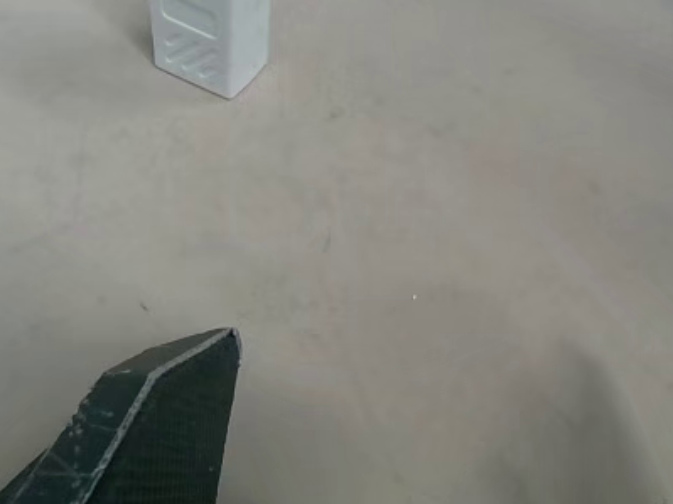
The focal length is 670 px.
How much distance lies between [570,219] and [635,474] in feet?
0.186

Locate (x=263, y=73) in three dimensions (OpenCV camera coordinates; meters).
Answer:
(-0.016, -0.041, 0.161)

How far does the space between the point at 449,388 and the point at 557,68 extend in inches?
3.96

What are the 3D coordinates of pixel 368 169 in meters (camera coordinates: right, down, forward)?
(0.007, -0.017, 0.145)

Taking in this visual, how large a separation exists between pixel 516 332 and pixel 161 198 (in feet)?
0.238

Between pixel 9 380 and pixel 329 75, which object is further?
pixel 329 75

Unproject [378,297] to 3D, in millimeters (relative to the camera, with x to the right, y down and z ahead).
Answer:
(8, 9, 124)

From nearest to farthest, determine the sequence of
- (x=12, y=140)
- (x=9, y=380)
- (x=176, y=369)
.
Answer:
(x=176, y=369) → (x=9, y=380) → (x=12, y=140)

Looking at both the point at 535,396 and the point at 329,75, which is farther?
the point at 329,75

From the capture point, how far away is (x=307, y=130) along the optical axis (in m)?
0.150

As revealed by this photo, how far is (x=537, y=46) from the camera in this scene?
178 mm

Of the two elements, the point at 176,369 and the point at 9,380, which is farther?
the point at 9,380

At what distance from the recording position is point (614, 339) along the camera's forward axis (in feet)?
0.398

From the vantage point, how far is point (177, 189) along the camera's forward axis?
0.136 metres

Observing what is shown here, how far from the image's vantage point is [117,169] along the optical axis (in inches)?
5.41

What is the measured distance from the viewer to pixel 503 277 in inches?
5.08

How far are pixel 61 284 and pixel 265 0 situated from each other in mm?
74

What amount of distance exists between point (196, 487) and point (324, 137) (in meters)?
0.087

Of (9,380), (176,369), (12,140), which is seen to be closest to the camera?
(176,369)

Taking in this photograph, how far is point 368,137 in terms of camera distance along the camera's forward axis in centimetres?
15.1

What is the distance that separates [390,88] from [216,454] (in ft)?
0.332

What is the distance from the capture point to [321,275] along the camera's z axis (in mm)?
126

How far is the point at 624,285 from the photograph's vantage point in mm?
130
